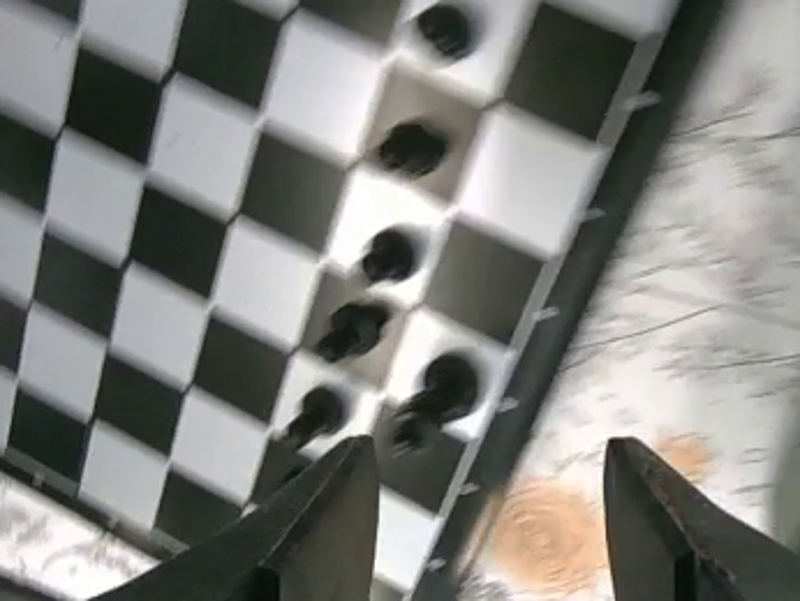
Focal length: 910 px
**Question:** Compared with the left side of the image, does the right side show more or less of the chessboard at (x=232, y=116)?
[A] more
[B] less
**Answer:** B

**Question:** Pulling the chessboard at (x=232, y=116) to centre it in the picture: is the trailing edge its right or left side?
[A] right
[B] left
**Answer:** B

